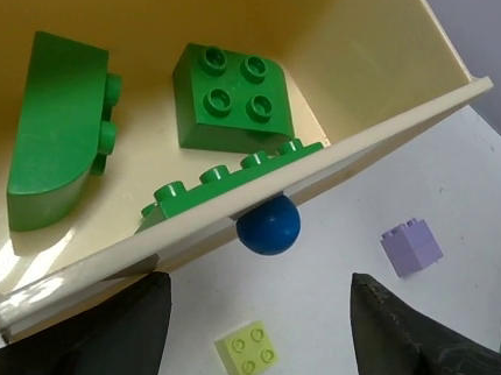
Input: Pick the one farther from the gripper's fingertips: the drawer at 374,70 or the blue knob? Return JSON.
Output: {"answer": "drawer"}
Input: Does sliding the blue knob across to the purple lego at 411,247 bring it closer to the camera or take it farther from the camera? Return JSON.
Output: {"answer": "farther"}
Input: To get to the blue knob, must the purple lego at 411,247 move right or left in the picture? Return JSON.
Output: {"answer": "left"}
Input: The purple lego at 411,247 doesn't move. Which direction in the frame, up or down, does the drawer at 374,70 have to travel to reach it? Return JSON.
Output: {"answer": "down"}
